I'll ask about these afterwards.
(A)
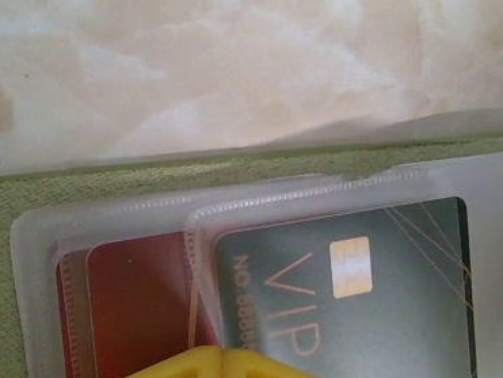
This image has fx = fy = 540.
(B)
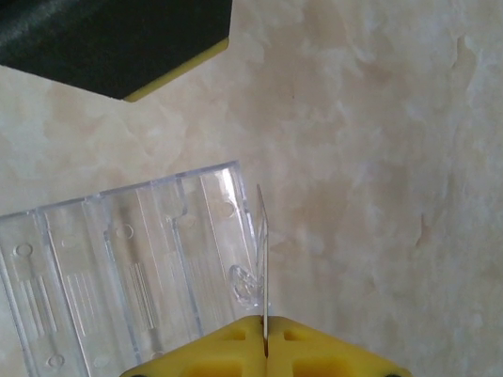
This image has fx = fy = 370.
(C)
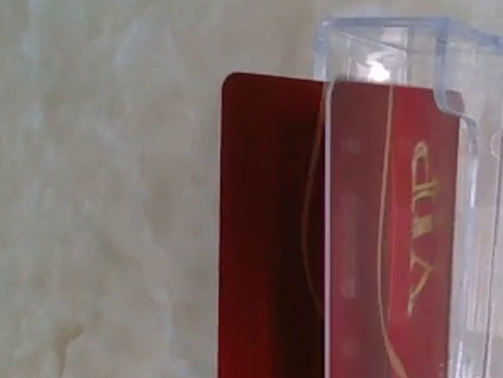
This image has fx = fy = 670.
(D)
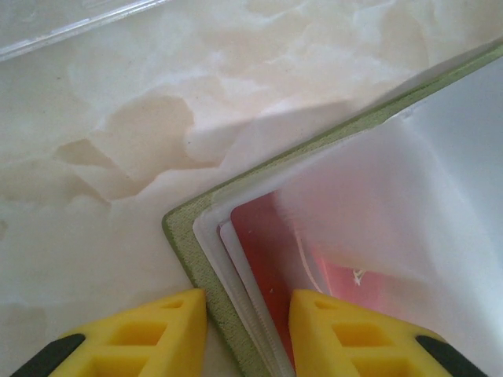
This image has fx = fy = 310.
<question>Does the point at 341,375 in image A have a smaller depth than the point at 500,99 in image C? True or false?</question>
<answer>true</answer>
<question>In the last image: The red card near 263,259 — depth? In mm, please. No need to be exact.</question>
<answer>100</answer>
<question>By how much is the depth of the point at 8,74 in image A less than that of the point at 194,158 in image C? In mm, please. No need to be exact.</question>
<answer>173</answer>
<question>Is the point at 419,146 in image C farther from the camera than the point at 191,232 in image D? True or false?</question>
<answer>true</answer>
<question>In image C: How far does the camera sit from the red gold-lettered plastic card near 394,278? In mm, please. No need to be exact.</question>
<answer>112</answer>
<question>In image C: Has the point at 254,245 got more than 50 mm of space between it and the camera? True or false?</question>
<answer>true</answer>
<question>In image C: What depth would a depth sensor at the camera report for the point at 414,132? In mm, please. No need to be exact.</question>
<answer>120</answer>
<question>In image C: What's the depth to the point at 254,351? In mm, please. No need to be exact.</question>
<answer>107</answer>
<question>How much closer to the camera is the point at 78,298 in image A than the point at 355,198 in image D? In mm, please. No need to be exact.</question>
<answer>23</answer>
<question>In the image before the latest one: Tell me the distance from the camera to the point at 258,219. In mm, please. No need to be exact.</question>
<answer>107</answer>
